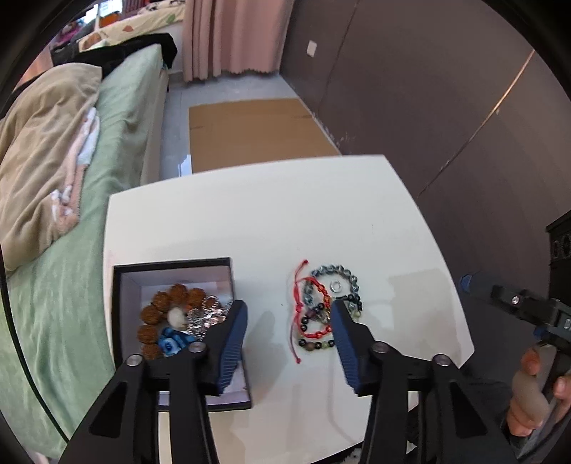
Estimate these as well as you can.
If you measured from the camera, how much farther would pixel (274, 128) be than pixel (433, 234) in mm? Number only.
378
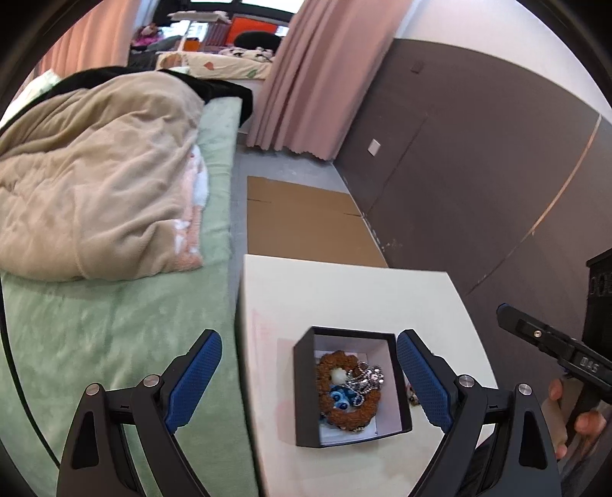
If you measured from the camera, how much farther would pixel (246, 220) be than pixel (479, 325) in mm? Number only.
381
